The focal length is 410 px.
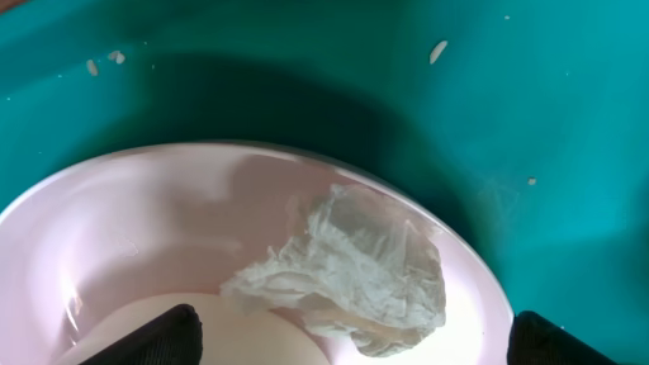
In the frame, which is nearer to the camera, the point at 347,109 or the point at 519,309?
the point at 347,109

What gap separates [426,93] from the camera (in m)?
0.11

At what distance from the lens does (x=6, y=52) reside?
108 mm

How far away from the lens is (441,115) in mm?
113

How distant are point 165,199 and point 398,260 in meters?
0.07

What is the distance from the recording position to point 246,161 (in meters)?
0.12

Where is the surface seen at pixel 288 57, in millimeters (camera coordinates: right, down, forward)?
(-9, -33, 110)

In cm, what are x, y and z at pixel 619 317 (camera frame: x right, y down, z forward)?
(11.2, 5.1, 14.7)

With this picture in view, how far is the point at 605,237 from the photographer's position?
129 millimetres

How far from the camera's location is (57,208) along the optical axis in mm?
128

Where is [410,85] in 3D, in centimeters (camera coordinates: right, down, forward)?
(2.3, -2.6, 11.0)

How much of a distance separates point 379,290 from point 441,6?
7.6cm

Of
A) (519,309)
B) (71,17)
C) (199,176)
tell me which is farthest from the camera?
(519,309)

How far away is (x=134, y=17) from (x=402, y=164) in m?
0.08

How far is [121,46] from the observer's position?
11.2cm

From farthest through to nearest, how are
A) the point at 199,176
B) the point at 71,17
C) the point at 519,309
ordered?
1. the point at 519,309
2. the point at 199,176
3. the point at 71,17

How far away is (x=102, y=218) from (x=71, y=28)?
5.9cm

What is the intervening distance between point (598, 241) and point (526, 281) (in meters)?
0.03

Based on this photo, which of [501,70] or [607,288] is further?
[607,288]

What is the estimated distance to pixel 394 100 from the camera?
113mm

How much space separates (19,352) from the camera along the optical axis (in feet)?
0.51

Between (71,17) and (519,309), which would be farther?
(519,309)
